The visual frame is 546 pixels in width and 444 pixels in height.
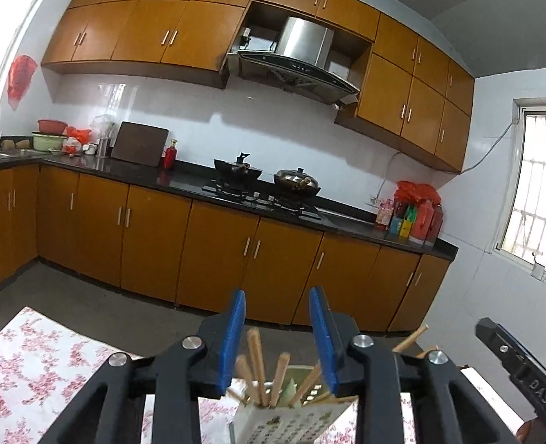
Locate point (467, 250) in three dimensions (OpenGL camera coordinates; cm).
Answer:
(149.8, -20.7, -151.7)

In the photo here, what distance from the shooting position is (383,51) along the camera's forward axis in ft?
4.561

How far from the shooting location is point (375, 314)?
1649 millimetres

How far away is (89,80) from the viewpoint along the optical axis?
1.484m

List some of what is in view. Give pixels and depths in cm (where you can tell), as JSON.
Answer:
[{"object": "floral tablecloth", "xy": [24, 391]}, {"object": "pale green perforated utensil holder", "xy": [284, 427], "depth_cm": 23.5}]

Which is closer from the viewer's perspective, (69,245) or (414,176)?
(69,245)

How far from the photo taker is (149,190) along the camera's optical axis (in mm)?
1246

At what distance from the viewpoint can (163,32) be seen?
1.185m

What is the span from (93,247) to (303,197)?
1390mm

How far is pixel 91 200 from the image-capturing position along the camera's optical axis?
1197 millimetres

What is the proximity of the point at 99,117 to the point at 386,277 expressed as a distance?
244.7 cm

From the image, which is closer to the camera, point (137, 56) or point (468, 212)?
point (137, 56)

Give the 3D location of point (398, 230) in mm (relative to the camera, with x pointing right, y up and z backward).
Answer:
(1038, -61, -1910)

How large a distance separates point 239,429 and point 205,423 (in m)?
0.077

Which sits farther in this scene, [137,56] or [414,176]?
[414,176]

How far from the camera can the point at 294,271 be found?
57.99 inches

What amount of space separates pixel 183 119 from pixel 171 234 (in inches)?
36.36

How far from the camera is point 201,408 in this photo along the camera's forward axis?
30.1cm
